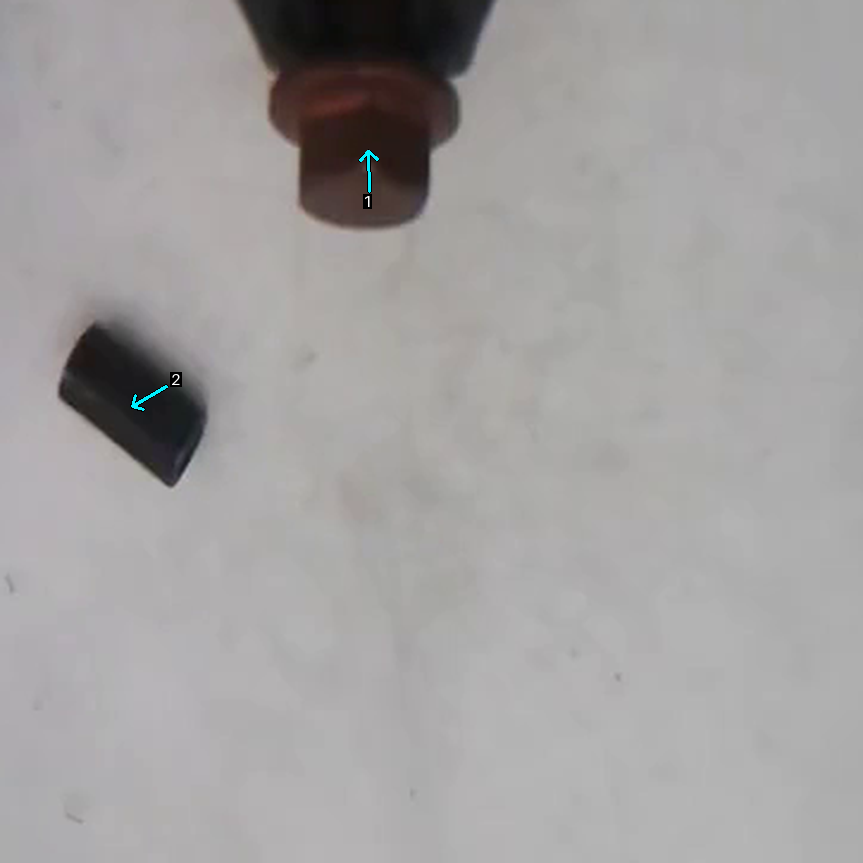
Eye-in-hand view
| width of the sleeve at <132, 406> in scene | 2 centimeters |
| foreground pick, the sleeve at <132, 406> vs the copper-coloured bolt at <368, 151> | the copper-coloured bolt |
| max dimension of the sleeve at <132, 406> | 3 centimeters |
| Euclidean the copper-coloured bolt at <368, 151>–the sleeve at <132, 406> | 17 centimeters |
